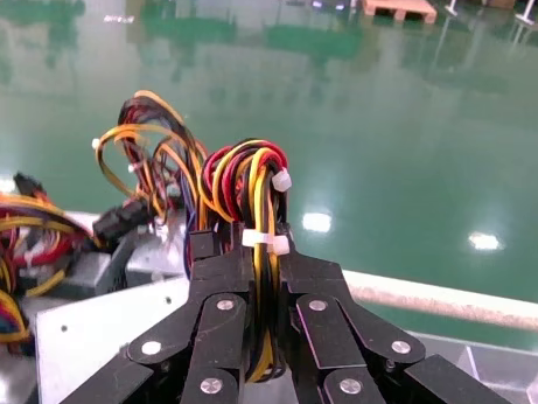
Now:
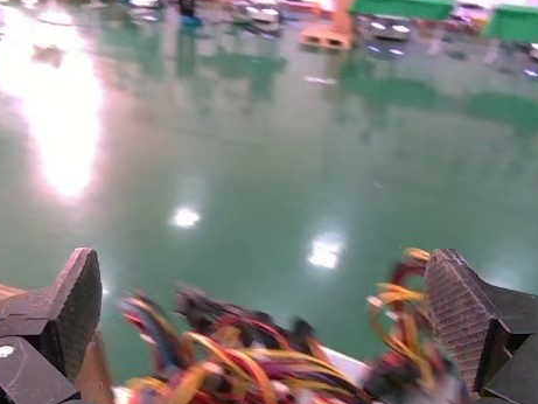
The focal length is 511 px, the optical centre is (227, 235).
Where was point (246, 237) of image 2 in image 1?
[60, 185]
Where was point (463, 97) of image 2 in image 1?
[261, 30]
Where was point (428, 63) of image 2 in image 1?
out of view
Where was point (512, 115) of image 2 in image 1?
[304, 43]
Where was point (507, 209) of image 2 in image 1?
[306, 127]
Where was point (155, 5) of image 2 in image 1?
out of view
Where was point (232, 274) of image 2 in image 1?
hidden
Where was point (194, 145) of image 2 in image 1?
out of view
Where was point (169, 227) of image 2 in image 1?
out of view
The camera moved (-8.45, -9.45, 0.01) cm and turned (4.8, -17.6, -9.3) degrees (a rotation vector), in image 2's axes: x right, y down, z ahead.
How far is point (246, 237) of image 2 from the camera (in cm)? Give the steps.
Match in image 1: (60, 185)
Lens distortion: small
Corrected for the turn = (60, 185) rotated by (-4.8, 17.6, 9.3) degrees = (229, 217)
Shift in y = 217 - 237 = -20 px
Pixels from centre = 217 - 235 = -18 px
Depth = (focal length × move down - pixels from centre × move ahead) / shift = (511 × (-9.45) - (-18) × 0.01) / (-20) = (-4828.95 - (-0.18)) / (-20) = -4828.77 / (-20) = 241.4 cm
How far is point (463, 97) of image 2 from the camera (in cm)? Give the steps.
Match in image 1: (261, 30)
Lens distortion: small
Corrected for the turn = (261, 30) rotated by (-4.8, 17.6, 9.3) degrees = (455, 86)
Shift in y = 86 - 97 = -11 px
Pixels from centre = 86 - 235 = -149 px
Depth = (focal length × move down - pixels from centre × move ahead) / shift = (511 × (-9.45) - (-149) × 0.01) / (-11) = (-4828.95 - (-1.49)) / (-11) = -4827.46 / (-11) = 438.9 cm
